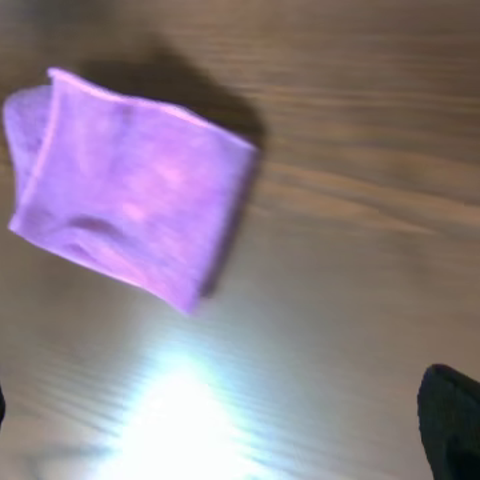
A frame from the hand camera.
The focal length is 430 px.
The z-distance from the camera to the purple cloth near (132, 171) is 28.7 centimeters.
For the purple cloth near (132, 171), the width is 16.3 centimeters.
